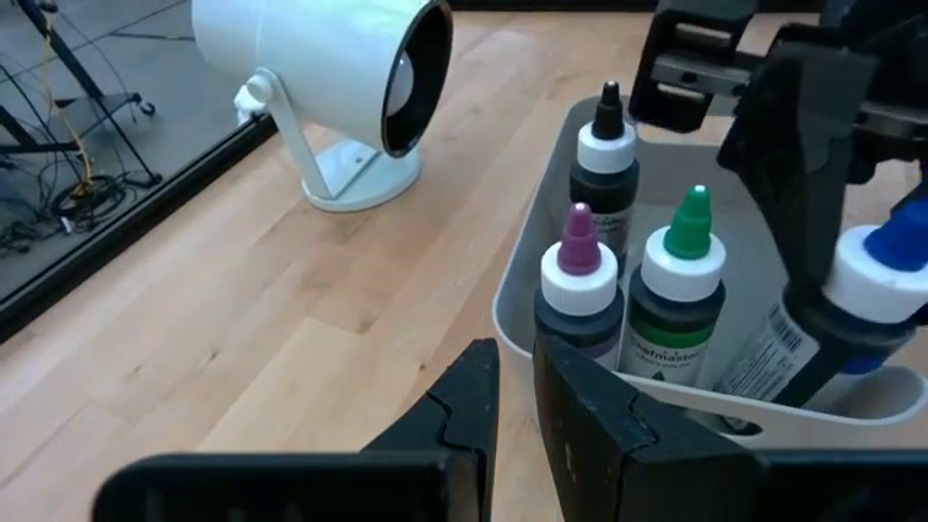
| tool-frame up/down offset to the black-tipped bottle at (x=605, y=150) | up: 31 mm |
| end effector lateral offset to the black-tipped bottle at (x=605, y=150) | right: 54 mm |
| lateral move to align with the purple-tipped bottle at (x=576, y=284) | right: 27 mm |
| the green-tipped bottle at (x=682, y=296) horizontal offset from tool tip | right: 66 mm |
